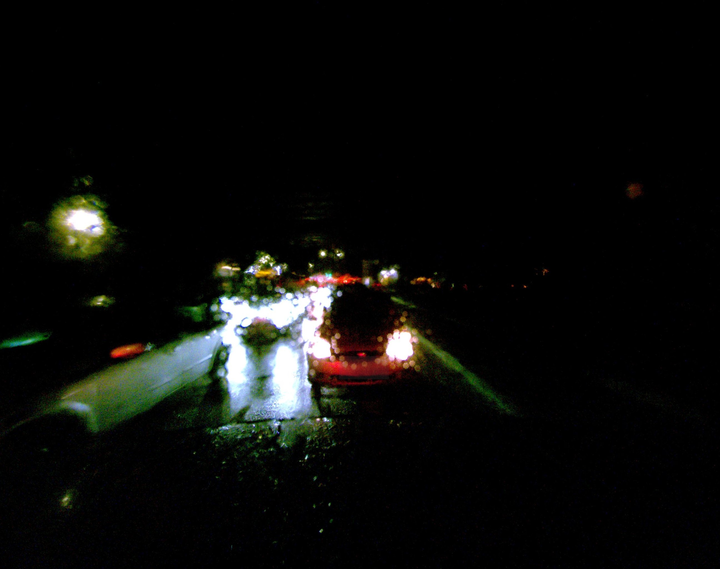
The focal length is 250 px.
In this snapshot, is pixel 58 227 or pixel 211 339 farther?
pixel 58 227

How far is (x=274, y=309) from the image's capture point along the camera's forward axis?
8282mm

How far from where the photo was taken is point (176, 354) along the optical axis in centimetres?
328

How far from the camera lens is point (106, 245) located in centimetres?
1202

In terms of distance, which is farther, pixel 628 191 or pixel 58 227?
pixel 58 227

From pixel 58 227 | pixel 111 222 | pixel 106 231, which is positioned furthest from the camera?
pixel 111 222

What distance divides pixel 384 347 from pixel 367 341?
0.31 meters

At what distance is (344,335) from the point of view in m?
4.06

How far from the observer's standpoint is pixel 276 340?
804cm

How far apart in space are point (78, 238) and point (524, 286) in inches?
2089

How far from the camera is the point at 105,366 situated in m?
2.41

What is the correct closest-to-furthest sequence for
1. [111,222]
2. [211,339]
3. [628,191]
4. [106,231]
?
1. [628,191]
2. [211,339]
3. [106,231]
4. [111,222]

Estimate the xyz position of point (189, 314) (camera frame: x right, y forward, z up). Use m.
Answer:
(-2.70, 3.97, -0.43)

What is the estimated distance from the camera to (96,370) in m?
2.33

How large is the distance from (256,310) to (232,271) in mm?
18206

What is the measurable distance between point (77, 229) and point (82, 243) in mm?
618

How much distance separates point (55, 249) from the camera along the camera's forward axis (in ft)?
32.5

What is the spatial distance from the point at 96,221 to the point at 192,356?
15.6 m

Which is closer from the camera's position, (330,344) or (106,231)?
(330,344)

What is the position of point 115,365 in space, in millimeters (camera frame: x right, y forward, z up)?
(-2312, 2381, -736)

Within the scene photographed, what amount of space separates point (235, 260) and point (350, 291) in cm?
1907

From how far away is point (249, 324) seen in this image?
318 inches

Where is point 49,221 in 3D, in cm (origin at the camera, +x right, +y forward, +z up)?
(-1202, 976, 253)
